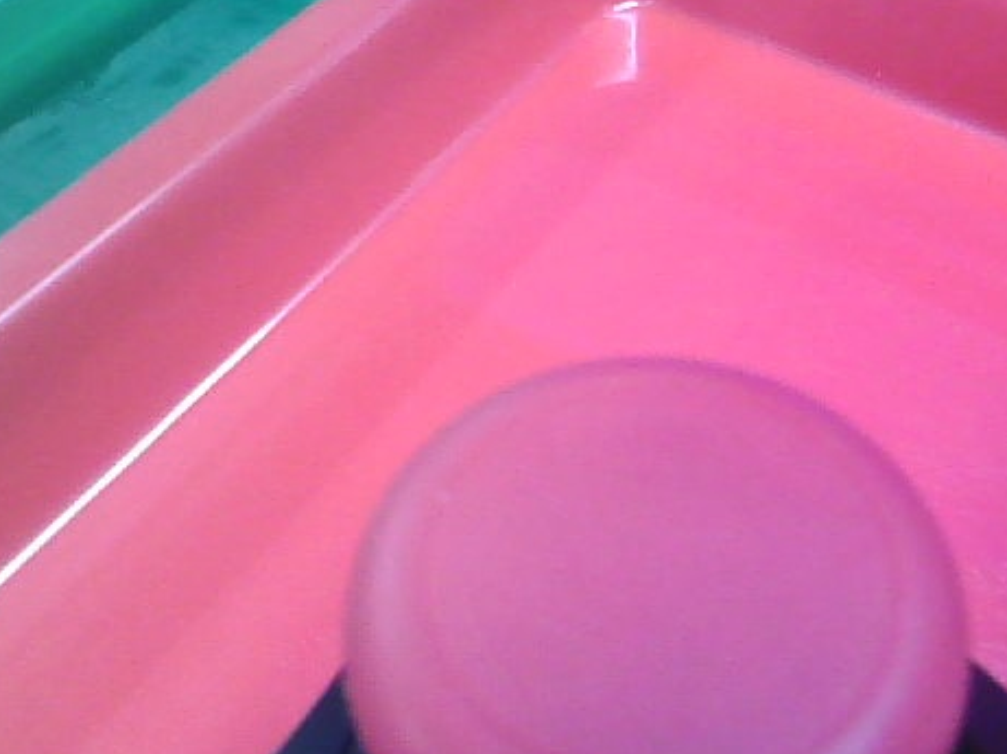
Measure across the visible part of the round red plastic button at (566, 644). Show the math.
Actual size ≈ 4.1 cm
Opposite edges: (346, 644), (966, 644)
Size in pixels = 966 - 346 = 620 px
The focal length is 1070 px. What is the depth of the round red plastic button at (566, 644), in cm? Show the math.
Depth = focal length * actual size / size in pixels = 1070 * 4.1 / 620 = 7.1 cm
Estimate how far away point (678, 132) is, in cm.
22.6
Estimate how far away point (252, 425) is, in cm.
18.0
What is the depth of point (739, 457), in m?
0.08
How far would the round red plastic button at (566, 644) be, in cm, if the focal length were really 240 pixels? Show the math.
Depth = focal length * actual size / size in pixels = 240 * 4.1 / 620 = 1.6 cm
